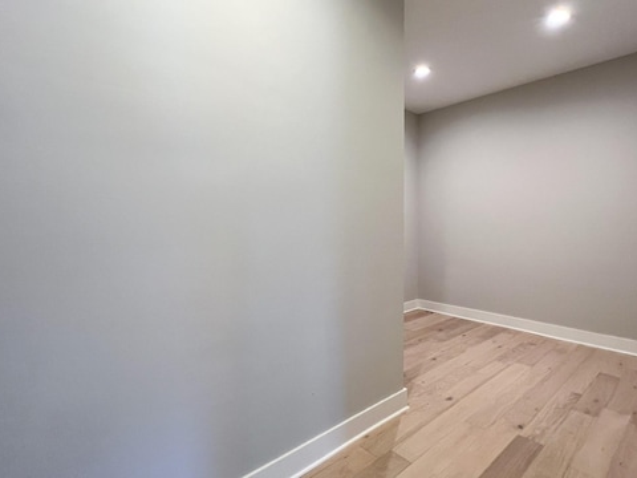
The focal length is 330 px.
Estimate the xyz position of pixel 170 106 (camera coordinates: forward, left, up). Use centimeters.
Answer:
(111, 47, 43)

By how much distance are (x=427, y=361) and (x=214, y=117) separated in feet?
7.34

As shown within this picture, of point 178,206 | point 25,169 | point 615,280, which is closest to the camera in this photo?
point 25,169

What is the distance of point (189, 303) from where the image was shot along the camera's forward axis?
115cm

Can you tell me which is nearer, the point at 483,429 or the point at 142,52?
the point at 142,52

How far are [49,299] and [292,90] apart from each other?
42.4 inches

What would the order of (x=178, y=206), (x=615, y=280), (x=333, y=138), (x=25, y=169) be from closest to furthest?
(x=25, y=169), (x=178, y=206), (x=333, y=138), (x=615, y=280)

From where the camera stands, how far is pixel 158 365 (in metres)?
1.10

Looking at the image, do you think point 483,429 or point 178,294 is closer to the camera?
point 178,294

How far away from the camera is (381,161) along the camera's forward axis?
1713 millimetres

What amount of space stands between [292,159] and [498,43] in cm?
198

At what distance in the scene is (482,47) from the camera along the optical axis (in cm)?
234

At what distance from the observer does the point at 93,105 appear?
99 cm

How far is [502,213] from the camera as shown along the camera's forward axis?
3.11 m

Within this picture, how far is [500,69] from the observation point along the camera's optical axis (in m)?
2.66

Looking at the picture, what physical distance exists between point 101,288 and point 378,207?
122cm

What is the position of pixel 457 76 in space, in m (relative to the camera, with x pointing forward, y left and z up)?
(2.82, -1.23, 1.43)

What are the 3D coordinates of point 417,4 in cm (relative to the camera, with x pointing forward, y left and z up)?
(195, -60, 141)

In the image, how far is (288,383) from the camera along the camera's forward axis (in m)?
1.39

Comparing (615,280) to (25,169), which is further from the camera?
(615,280)

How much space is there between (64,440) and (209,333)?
45cm

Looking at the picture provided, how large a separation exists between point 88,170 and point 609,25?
302 centimetres

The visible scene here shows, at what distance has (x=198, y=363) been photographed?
1175 mm
